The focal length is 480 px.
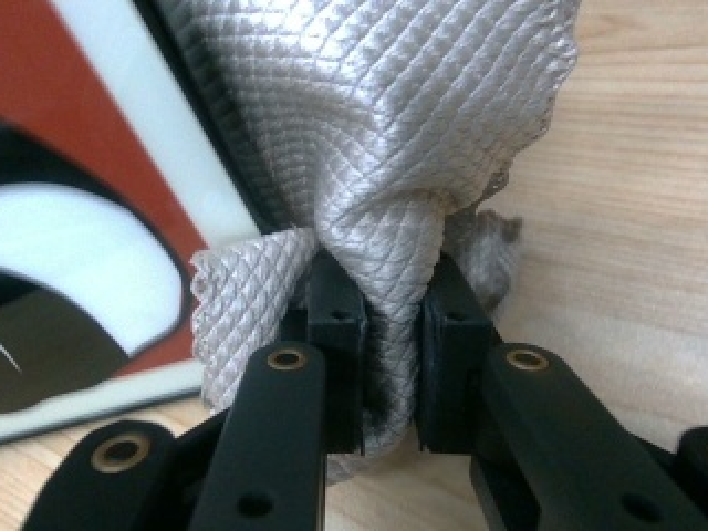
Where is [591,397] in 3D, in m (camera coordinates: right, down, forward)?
(0.031, 0.017, 0.065)

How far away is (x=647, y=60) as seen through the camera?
0.136 m

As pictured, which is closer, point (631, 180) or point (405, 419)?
point (405, 419)

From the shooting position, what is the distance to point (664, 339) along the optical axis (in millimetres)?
103

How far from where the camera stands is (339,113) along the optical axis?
70 millimetres

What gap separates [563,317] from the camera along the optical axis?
0.110 metres

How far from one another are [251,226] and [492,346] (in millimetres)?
43

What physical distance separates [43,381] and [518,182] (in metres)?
0.131

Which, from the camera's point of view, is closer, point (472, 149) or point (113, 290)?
point (472, 149)

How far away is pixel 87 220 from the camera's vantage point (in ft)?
0.271

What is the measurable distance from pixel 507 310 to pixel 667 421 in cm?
3.6

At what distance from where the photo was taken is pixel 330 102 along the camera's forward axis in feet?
0.227

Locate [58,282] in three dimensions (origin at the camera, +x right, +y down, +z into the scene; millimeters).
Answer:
(-58, 3, 92)

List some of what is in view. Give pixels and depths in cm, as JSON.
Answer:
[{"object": "grey quilted-texture cloth", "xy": [383, 133], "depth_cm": 6.9}]

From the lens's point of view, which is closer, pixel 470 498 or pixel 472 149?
pixel 472 149

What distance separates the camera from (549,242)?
119 mm

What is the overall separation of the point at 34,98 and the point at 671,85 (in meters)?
0.147

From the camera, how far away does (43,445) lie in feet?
0.418
